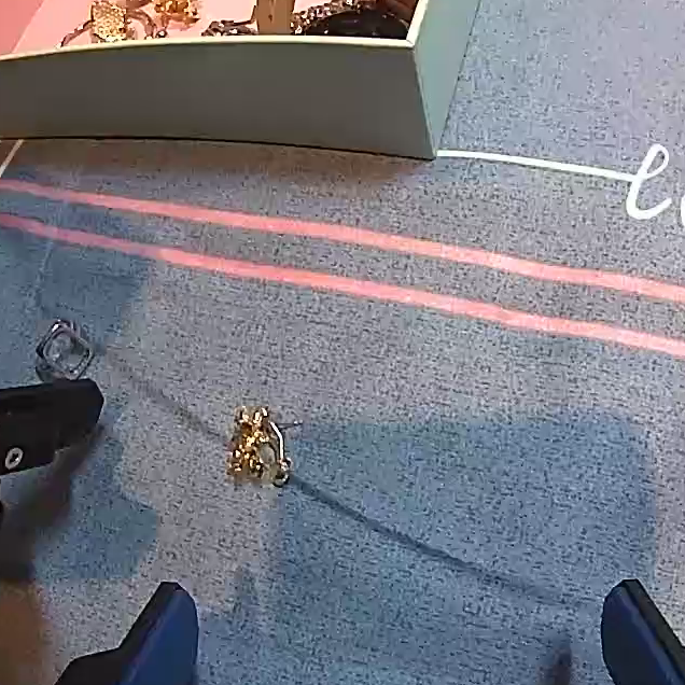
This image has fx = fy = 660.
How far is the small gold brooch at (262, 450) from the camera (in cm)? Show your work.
Real size ≈ 1.8 cm
Endpoints: (257, 480), (269, 410)
Size in pixels = √((269 − 257)² + (480 − 410)²) = 71 px
Distance = focal length × real size / size in pixels = 660 × 1.8 / 71 = 16.7 cm
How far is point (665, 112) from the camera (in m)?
0.170
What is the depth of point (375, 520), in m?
0.159
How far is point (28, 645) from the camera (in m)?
0.163
